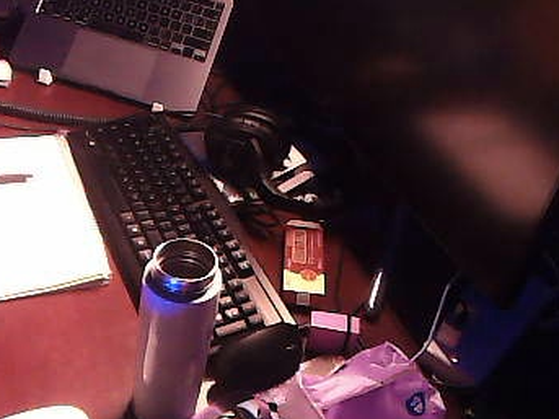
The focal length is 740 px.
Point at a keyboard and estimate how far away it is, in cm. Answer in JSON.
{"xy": [152, 194], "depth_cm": 96.3}
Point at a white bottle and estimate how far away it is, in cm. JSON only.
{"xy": [181, 287], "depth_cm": 61.5}
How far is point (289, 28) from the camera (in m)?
1.041
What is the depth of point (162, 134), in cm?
106.3
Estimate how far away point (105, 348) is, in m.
0.791
